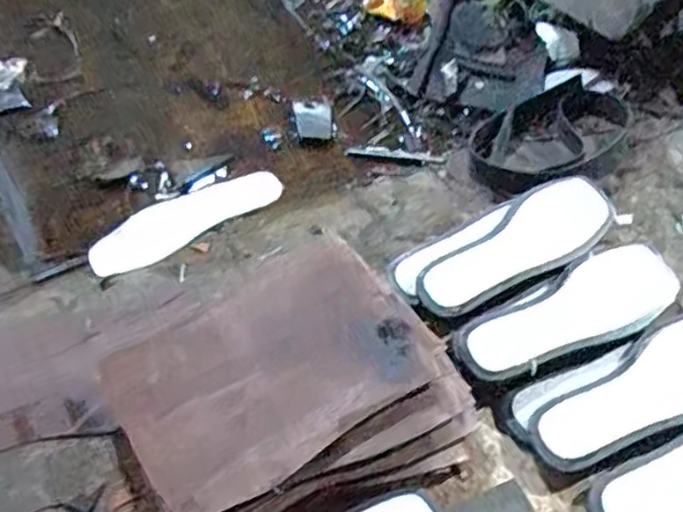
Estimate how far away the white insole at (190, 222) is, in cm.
82.2
